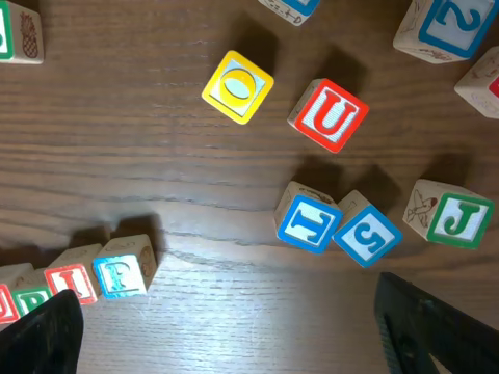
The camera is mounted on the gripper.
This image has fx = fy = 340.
Which way must you shift to be aligned with the block @ (239, 84): left or right? Right
How much reach is still needed along the approach axis to get level with the block @ (239, 84), in cm? About 11.4 centimeters
The block @ (239, 84): does the gripper go up or down in its camera picture to point straight at it? Up
